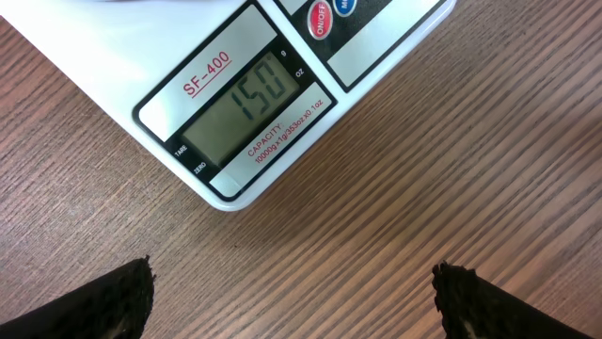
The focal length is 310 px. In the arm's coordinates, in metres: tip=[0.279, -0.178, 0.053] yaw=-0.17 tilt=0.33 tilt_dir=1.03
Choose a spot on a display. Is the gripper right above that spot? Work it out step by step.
Display: at (249, 103)
Going straight down, the gripper lands at: (284, 215)
Offset right in the picture ~ -0.017 m
Offset up in the picture ~ 0.056 m
Picture right, in the arm's axes = (cos(yaw), sin(yaw)) = (cos(-0.17), sin(-0.17)) = (0.986, -0.169)
Picture up, in the arm's axes = (-sin(yaw), cos(yaw)) = (0.169, 0.986)
Move = offset right * picture right + offset up * picture up = -0.017 * (0.986, -0.169) + 0.056 * (0.169, 0.986) = (-0.007, 0.058) m
Goal = tip + move = (0.279, -0.178) + (-0.007, 0.058) = (0.272, -0.120) m
Length of the move = sqrt((-0.007)**2 + 0.058**2) = 0.058 m
Lined up (within 0.02 m)? 0.058 >= 0.02, so no
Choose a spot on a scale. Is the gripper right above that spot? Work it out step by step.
Scale: at (227, 78)
Going straight down, the gripper lands at: (284, 215)
Offset right in the picture ~ -0.025 m
Offset up in the picture ~ 0.066 m
Picture right, in the arm's axes = (cos(yaw), sin(yaw)) = (cos(-0.17), sin(-0.17)) = (0.986, -0.169)
Picture up, in the arm's axes = (-sin(yaw), cos(yaw)) = (0.169, 0.986)
Move = offset right * picture right + offset up * picture up = -0.025 * (0.986, -0.169) + 0.066 * (0.169, 0.986) = (-0.013, 0.069) m
Goal = tip + move = (0.279, -0.178) + (-0.013, 0.069) = (0.266, -0.109) m
Length of the move = sqrt((-0.013)**2 + 0.069**2) = 0.070 m
Lined up (within 0.02 m)? 0.070 >= 0.02, so no
